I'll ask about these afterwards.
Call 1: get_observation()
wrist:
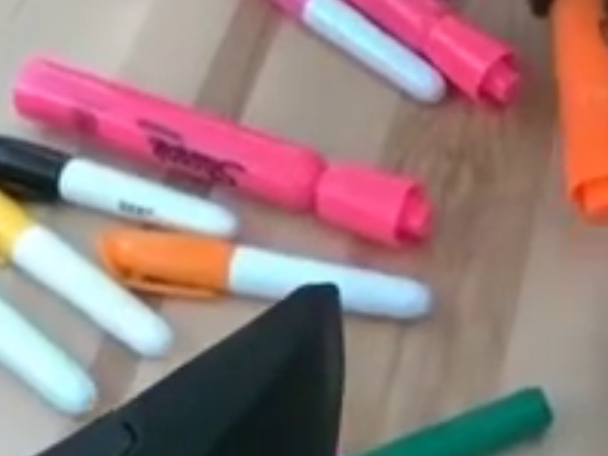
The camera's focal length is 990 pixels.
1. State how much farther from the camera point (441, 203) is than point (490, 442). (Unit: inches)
1.6
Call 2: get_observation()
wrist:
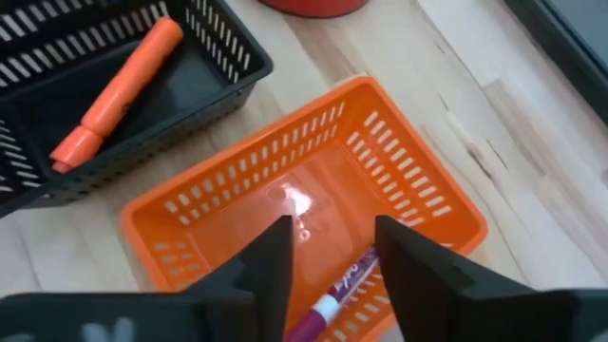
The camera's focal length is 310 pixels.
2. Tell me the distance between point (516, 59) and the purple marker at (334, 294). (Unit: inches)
11.1
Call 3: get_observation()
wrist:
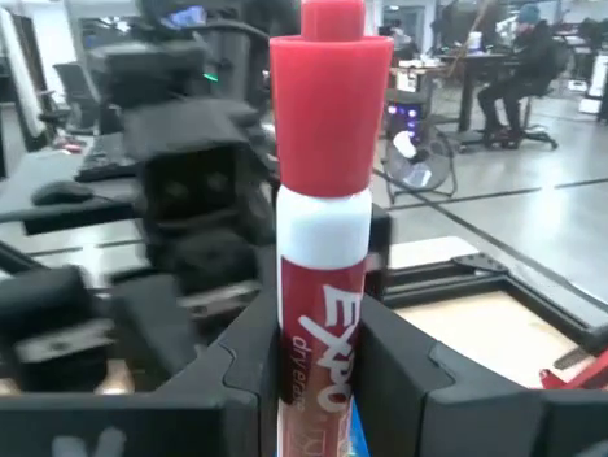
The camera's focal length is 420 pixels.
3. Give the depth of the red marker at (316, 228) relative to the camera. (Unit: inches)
2.8
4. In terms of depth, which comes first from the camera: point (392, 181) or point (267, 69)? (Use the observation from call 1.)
point (392, 181)
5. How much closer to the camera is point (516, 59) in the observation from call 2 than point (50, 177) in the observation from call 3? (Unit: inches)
24.3
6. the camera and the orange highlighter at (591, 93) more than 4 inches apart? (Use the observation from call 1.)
Yep.
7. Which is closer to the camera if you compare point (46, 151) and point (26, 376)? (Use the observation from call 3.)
point (26, 376)
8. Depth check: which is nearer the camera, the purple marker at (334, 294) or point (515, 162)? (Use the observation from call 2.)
purple marker at (334, 294)
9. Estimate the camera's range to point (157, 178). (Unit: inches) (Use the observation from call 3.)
6.7
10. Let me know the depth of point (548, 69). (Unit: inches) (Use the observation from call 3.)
181.2
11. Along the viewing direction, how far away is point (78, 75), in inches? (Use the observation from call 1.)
11.6
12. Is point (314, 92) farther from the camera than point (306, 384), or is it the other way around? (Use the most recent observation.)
point (306, 384)
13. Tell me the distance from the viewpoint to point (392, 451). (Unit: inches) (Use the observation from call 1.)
9.0
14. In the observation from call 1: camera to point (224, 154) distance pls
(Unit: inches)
10.7
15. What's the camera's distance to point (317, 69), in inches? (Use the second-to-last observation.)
9.7
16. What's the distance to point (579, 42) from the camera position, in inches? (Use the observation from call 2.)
11.4
